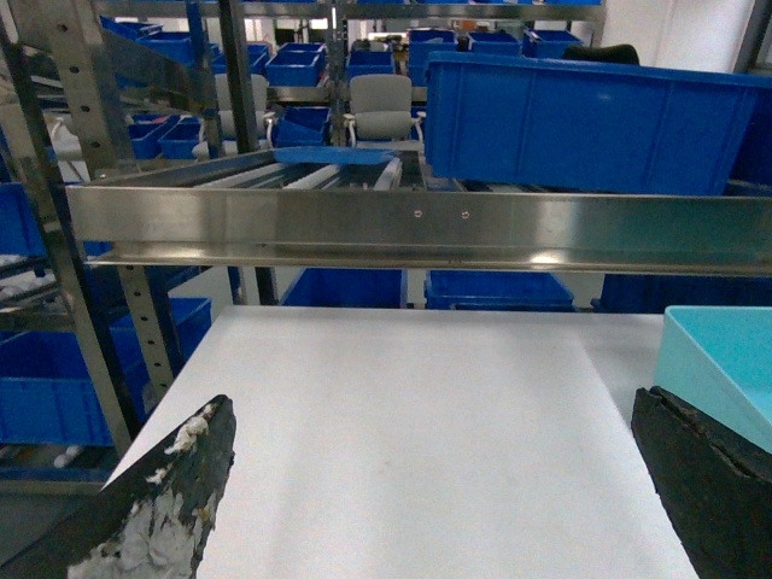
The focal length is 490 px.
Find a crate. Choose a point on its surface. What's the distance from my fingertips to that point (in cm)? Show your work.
Where the fingertips would meet: at (438, 411), depth: about 10.0 cm
Crate: at (636, 129), depth: about 67.8 cm
Ahead = object depth - fingertip depth = 67.8 - 10.0 = 57.8 cm
Right of the fingertips: about 32.6 cm
Down from the fingertips: about -26.2 cm
Distance = sqrt(ahead^2 + right^2 + down^2) = sqrt(57.8^2 + 32.6^2 + (-26.2)^2) = 71.3 cm
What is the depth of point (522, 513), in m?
0.395
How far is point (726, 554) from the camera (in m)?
0.079
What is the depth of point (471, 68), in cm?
66.0
